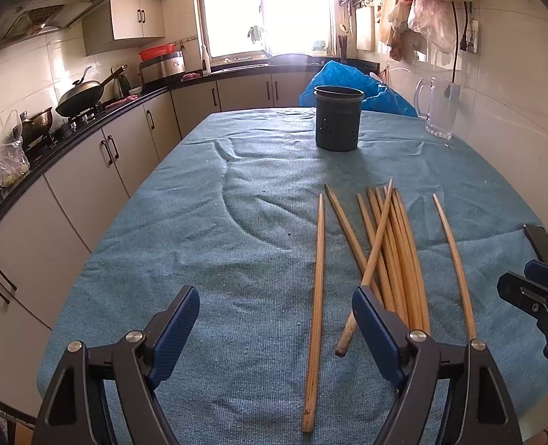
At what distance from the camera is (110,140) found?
852 millimetres

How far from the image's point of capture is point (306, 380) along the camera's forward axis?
0.383 feet

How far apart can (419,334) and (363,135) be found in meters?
0.433

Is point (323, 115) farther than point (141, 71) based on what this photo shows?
No

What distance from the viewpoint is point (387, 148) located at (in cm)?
37.3

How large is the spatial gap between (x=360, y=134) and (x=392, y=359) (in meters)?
0.445

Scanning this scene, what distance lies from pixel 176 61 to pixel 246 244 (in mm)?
1659

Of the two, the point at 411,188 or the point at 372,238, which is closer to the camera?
the point at 372,238

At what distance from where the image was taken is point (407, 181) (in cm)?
29.1

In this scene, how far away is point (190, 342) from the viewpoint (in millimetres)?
145

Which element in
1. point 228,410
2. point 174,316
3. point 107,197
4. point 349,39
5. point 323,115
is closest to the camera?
point 174,316

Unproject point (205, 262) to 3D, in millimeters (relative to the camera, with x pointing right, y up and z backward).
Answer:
(-62, -37, -203)

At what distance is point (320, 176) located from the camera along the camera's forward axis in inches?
12.01

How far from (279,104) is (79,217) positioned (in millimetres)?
1331

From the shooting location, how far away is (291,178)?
30.4 cm

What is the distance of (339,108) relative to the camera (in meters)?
0.313

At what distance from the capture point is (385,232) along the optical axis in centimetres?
20.7

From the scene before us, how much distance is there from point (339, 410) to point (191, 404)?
94 mm

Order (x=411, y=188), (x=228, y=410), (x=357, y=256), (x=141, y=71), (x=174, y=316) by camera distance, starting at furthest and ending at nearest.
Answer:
(x=141, y=71) > (x=411, y=188) > (x=357, y=256) > (x=228, y=410) > (x=174, y=316)

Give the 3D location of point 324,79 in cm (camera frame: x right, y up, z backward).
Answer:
(18.4, 52.9, -72.1)

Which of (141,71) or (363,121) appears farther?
(141,71)

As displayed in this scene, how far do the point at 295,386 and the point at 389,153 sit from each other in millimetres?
379

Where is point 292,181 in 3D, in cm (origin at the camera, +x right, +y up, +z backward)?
(2.4, 5.4, -30.0)
